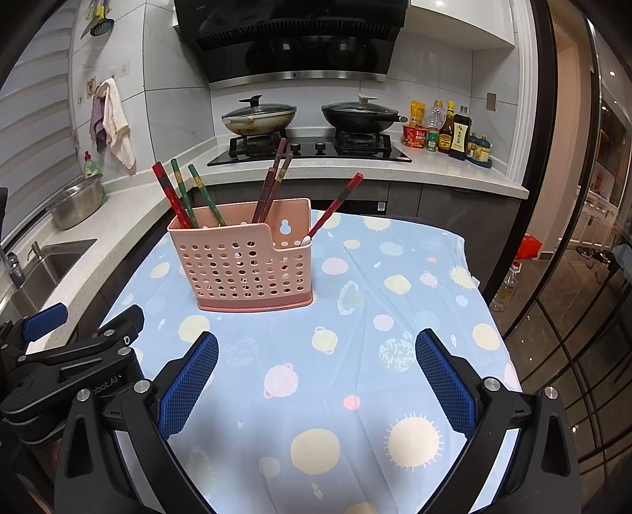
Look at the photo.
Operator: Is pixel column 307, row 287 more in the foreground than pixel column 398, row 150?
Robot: yes
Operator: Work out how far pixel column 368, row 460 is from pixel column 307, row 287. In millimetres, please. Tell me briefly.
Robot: The real-world distance between pixel column 368, row 460 and pixel column 307, row 287 is approximately 244 mm.
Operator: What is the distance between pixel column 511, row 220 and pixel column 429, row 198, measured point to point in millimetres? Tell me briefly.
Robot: Going straight from pixel column 511, row 220 to pixel column 429, row 198 covers 456 mm.
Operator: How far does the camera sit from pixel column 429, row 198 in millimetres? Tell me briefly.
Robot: In camera coordinates, pixel column 429, row 198 has a depth of 778 mm.
